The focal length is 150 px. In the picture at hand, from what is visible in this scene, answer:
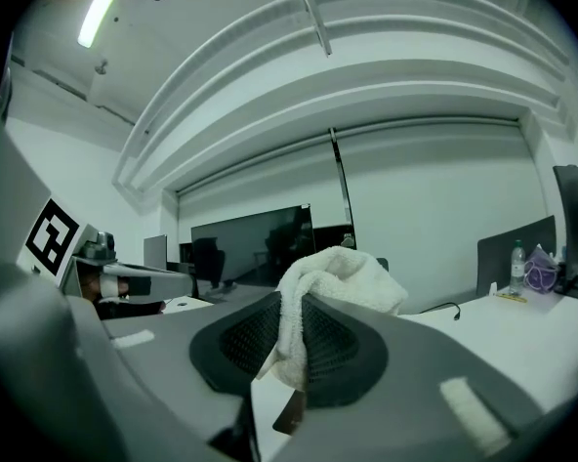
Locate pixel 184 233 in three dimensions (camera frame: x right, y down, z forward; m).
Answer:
(-0.991, 0.037, 1.233)

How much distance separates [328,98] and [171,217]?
157.5cm

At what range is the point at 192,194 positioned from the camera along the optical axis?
3.941 feet

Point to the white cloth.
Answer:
(340, 275)

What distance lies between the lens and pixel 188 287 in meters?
0.160

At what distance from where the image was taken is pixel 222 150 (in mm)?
811

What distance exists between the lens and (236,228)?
0.485 m

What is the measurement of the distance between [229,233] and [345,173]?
62.6cm

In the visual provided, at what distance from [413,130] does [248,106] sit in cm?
93.8

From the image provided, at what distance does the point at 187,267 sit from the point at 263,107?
997 mm

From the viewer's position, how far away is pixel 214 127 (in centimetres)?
77.4

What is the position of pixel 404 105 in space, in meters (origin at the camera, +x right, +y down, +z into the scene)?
(0.577, -0.623, 0.465)

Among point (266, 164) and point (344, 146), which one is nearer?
point (344, 146)

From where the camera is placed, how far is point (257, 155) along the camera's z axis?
2.939ft

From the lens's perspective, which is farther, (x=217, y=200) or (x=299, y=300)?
(x=217, y=200)

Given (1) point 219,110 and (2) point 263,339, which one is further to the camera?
(1) point 219,110

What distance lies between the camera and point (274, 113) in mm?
716

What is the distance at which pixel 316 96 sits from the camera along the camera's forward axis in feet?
1.986
